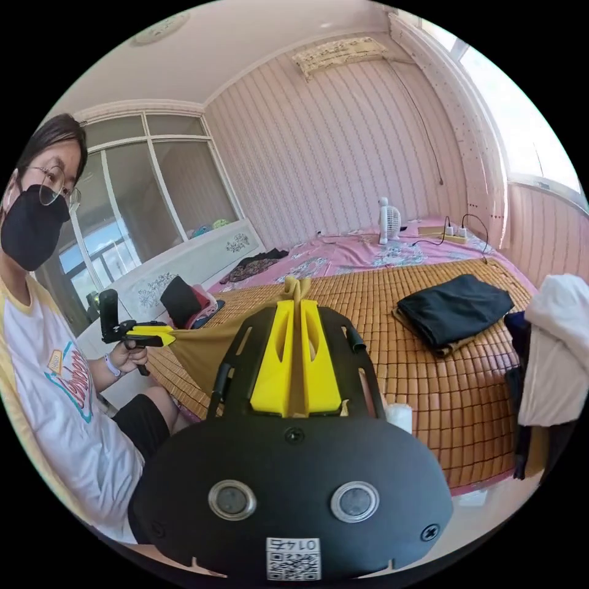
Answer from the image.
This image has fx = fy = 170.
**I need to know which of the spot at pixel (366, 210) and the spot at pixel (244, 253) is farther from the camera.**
The spot at pixel (244, 253), it's more distant.

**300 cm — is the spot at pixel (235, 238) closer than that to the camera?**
yes

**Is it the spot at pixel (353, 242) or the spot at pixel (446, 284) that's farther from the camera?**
The spot at pixel (353, 242), I'd say.

